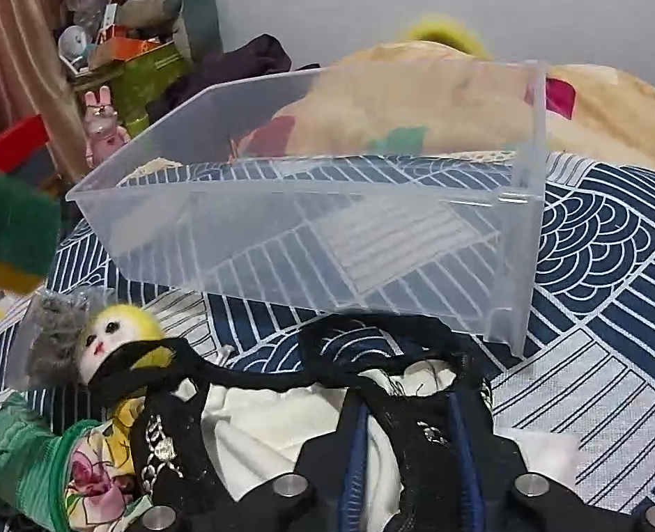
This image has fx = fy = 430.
Ranking the spot at pixel (552, 484) and the spot at pixel (454, 331) by distance from the camera, which comes out farther? Answer: the spot at pixel (454, 331)
How much more remote from the camera is the spot at pixel (125, 283) than the spot at pixel (539, 354)? Answer: 4.5 inches
What's the camera's distance to the yellow-haired doll at (107, 337)? Answer: 7.0 inches
Distance of the spot at pixel (199, 323) from the lens? Answer: 8.6 inches
Range to the spot at pixel (103, 209)? Answer: 8.5 inches
